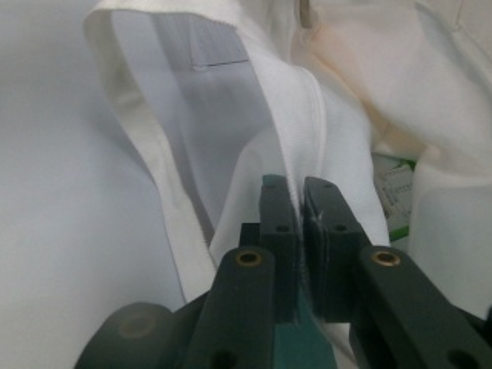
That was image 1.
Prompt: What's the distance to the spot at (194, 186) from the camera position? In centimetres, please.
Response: 24.6 cm

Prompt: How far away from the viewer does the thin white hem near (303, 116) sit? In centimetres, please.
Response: 12.2 cm

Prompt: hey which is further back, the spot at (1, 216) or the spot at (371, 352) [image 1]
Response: the spot at (1, 216)

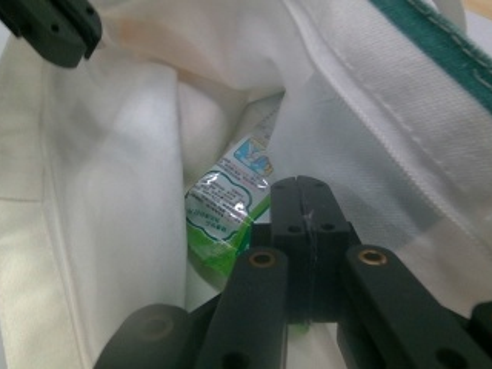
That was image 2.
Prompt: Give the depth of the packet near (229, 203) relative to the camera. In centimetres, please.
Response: 19.8 cm

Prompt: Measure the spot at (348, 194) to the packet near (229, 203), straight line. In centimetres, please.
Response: 9.8 cm

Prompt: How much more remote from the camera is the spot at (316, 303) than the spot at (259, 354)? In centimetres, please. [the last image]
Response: 3.1 cm

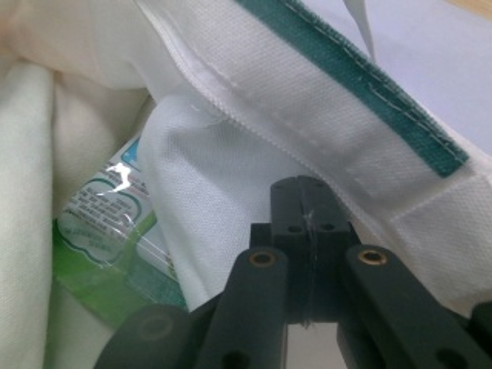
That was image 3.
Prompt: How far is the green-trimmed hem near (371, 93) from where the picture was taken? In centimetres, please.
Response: 8.6 cm

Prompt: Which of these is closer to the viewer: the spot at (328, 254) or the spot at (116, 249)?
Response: the spot at (328, 254)

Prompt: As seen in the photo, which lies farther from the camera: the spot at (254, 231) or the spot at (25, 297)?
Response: the spot at (25, 297)

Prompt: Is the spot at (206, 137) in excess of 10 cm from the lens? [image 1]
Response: yes

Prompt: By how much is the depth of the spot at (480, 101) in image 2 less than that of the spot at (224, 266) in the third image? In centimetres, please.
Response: 2.7 cm

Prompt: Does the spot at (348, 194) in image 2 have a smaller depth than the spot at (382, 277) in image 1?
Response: no

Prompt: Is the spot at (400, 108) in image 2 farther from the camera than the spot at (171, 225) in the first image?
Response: no

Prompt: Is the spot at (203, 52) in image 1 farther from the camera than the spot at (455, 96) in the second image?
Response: yes

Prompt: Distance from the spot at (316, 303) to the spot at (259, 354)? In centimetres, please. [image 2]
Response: 3.4 cm

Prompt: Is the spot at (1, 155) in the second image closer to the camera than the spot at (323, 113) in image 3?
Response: no

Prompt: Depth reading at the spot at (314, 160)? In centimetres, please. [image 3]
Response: 10.3 cm

